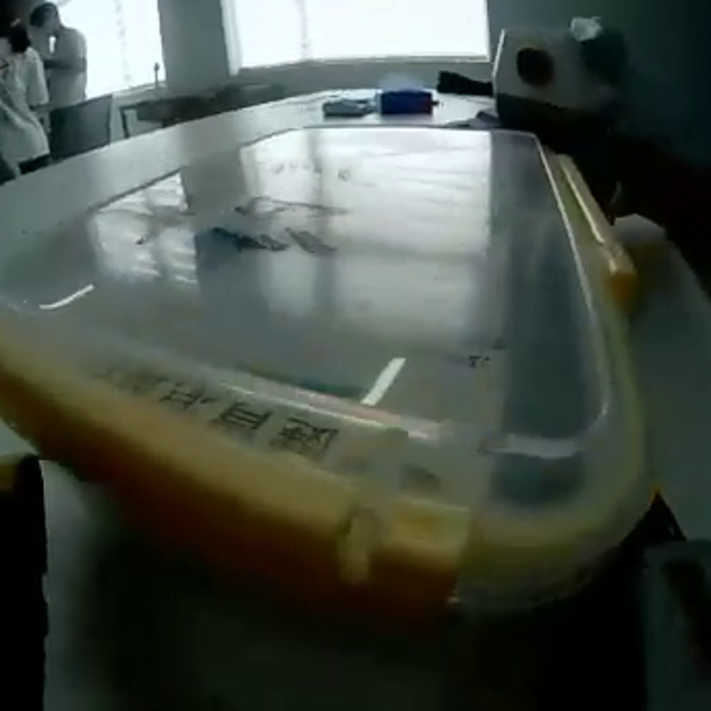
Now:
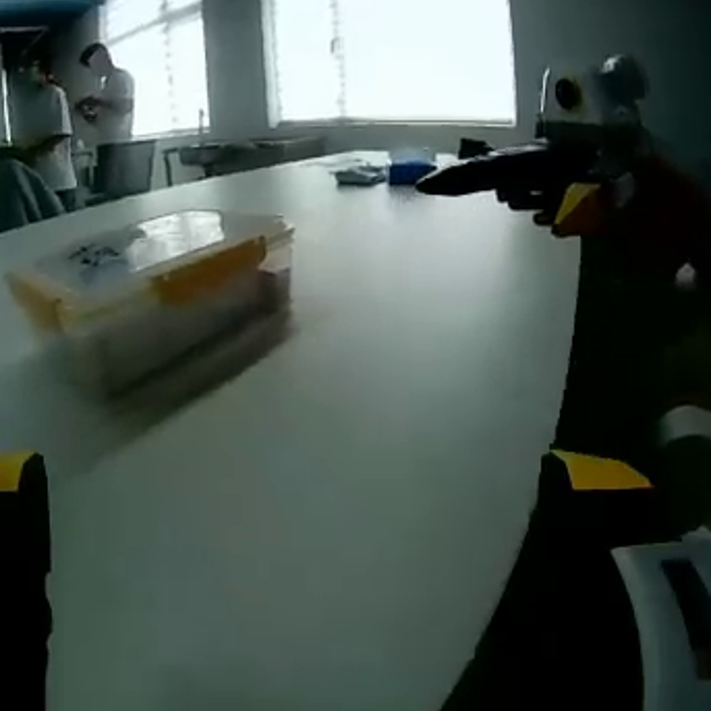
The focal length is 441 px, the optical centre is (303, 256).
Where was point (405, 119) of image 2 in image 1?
[374, 56]
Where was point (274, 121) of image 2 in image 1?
[235, 68]
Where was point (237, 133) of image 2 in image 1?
[196, 84]
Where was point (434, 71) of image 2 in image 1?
[401, 9]
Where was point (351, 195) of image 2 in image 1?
[340, 127]
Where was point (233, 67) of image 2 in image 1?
[188, 17]
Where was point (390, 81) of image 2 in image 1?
[356, 21]
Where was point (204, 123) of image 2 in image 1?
[159, 77]
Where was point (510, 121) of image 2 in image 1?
[484, 56]
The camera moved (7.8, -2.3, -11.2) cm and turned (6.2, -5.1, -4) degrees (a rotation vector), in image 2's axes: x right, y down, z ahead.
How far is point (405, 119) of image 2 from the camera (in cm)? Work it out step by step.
In image 1: (374, 56)
Lens distortion: too large to triangulate
Depth by eye ≈ 264.7 cm
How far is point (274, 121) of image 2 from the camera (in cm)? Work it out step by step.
In image 1: (235, 68)
Lens distortion: too large to triangulate
Depth by eye ≈ 324.1 cm
